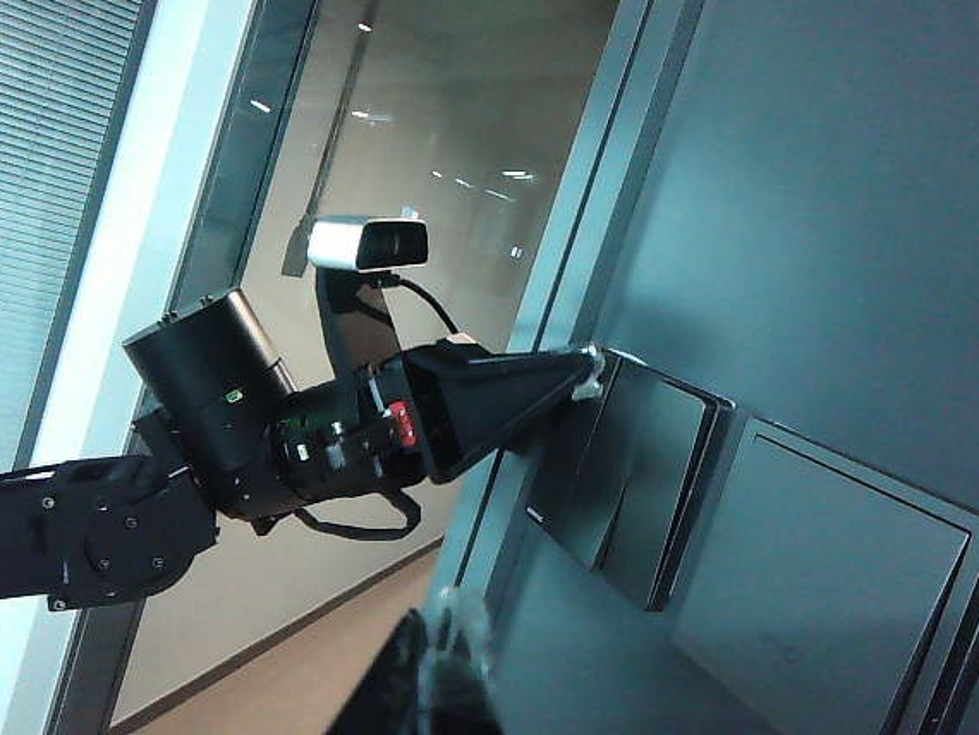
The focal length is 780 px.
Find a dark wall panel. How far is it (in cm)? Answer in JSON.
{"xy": [857, 188], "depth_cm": 26.6}
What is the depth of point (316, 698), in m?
1.648
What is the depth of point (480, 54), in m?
1.946
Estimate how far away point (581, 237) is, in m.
0.372
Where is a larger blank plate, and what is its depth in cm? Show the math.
Pixel: (830, 572)
Edges: (701, 551), (918, 651)
Size in the image = √((918 - 701)² + (651 - 551)²) = 239 px
True size ≈ 7.6 cm
Distance from the camera = focal length · true size / size in the image = 780 · 7.6 / 239 = 24.8 cm
